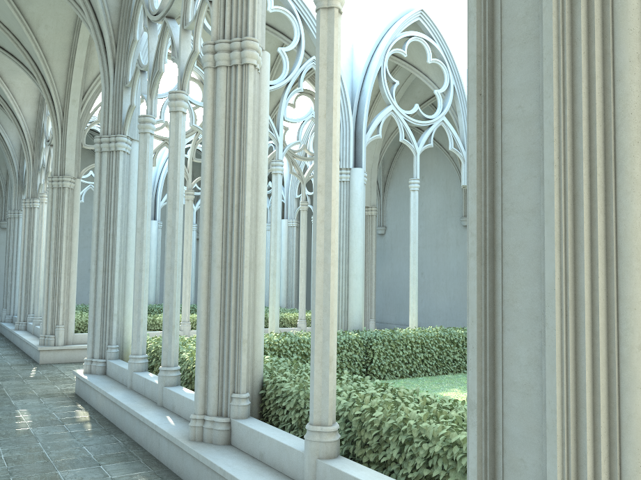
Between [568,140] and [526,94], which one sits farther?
[526,94]

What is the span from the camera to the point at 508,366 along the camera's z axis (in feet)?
8.85

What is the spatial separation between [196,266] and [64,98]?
1565cm

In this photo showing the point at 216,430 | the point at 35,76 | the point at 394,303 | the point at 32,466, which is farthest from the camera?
the point at 394,303

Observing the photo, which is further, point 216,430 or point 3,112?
point 3,112

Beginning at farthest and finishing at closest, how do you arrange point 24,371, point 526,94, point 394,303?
point 394,303, point 24,371, point 526,94

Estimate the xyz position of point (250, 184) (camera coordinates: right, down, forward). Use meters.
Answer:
(-0.64, -0.51, 5.66)

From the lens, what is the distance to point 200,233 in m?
5.74

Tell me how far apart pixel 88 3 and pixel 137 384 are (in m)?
6.03

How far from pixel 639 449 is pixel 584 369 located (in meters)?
0.35

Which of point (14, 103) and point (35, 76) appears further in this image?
point (14, 103)

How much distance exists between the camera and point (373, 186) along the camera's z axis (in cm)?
1813

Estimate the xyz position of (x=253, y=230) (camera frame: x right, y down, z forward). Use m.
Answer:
(-0.62, -0.09, 5.79)

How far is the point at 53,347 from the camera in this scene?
43.0 feet

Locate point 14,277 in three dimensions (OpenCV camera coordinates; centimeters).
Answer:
(-1007, 123, 2020)

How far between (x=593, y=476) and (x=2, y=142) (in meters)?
21.7

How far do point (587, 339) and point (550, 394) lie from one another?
10.2 inches

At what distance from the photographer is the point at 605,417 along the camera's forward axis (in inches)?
93.6

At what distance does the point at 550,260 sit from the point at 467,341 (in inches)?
25.4

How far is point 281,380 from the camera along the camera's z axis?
580cm

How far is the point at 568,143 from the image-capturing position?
2.46m

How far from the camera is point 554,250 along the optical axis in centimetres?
243

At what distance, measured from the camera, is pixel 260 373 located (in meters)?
5.86
